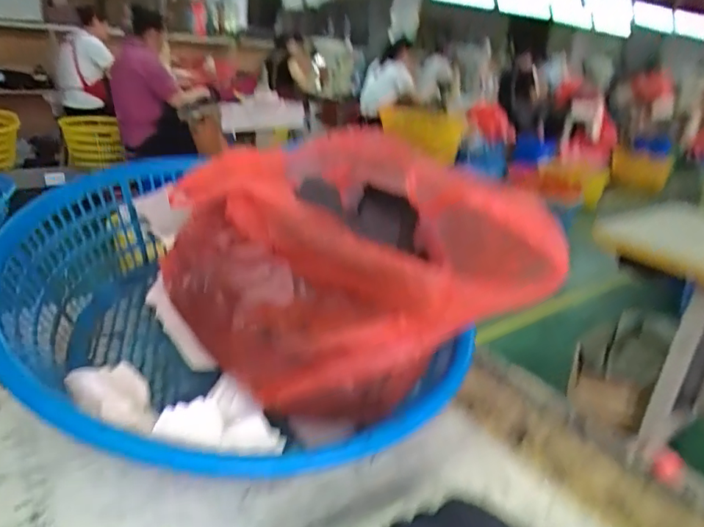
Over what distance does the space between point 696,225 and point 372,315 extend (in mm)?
1719

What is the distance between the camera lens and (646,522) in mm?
508

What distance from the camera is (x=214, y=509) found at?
0.50m

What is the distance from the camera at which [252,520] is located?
49.7 cm

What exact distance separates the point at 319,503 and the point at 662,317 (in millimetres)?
1631

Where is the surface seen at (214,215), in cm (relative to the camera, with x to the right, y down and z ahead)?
(-16.3, -5.7, 62.0)

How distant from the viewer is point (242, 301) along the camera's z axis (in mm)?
575

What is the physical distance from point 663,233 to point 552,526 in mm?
1576

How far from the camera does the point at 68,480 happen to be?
52.0cm

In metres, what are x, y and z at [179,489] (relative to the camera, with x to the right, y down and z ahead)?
(-0.170, 0.224, 0.520)

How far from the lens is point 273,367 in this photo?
53.1 centimetres

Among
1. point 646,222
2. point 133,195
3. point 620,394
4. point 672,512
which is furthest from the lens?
point 646,222

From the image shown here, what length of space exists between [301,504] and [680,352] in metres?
1.40

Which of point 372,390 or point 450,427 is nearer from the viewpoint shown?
point 372,390

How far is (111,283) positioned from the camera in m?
0.71

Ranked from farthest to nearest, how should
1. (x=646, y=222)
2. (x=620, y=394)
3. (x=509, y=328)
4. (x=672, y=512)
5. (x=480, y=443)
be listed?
(x=509, y=328) > (x=646, y=222) > (x=620, y=394) > (x=480, y=443) > (x=672, y=512)

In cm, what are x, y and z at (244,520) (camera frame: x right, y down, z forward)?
(-10.1, 24.3, 49.5)

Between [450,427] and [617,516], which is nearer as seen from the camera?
[617,516]

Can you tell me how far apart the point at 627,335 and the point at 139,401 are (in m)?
1.68

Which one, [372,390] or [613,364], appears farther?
[613,364]

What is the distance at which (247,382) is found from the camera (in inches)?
21.82

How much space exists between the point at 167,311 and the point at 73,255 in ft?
0.45

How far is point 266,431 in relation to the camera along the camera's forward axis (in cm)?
52.1
